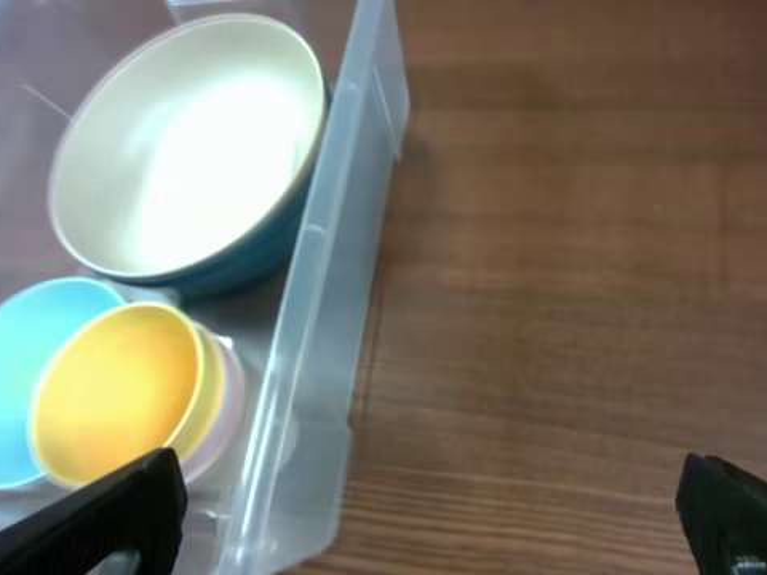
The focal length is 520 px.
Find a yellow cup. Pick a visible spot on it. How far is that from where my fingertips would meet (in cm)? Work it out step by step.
Where the fingertips would meet: at (443, 476), depth ~ 9.5 cm
Yellow cup: at (127, 401), depth ~ 22.2 cm
Ahead = object depth - fingertip depth = 22.2 - 9.5 = 12.7 cm
Right of the fingertips ~ -13.6 cm
Down from the fingertips ~ 1.5 cm
Total distance = sqrt(ahead**2 + right**2 + down**2) = sqrt(12.7**2 + (-13.6)**2 + 1.5**2) = 18.7 cm
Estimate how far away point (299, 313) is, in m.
0.203
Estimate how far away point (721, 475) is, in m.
0.083
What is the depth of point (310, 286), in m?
0.210
